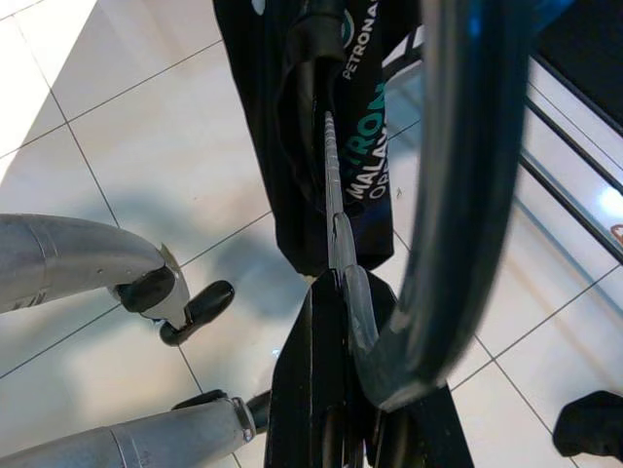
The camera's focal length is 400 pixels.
Q: For this image, determine the depth of point column 126, row 331. Roughly is fine. Use a full sentence.
A: Point column 126, row 331 appears at a camera distance of 83 centimeters.
Q: How far is point column 584, row 117 away from point column 32, row 294? Roughly is fine. Use a full sentence.
A: The distance separating point column 584, row 117 and point column 32, row 294 is roughly 114 centimeters.
Q: Which is more close to camera, point column 87, row 120 or point column 32, row 294? Use a full sentence.
A: Comparing how far point column 87, row 120 and point column 32, row 294 are from the camera, the nearer is point column 32, row 294.
Q: Could you estimate how far point column 565, row 353 is from the camera? Roughly is fine. Use a full sentence.
A: From the viewpoint of this photo, point column 565, row 353 is 79 centimeters away.
Q: Point column 434, row 389 — depth? Roughly is fine. Use a full sentence.
A: The camera is separated from point column 434, row 389 by 7 centimeters.
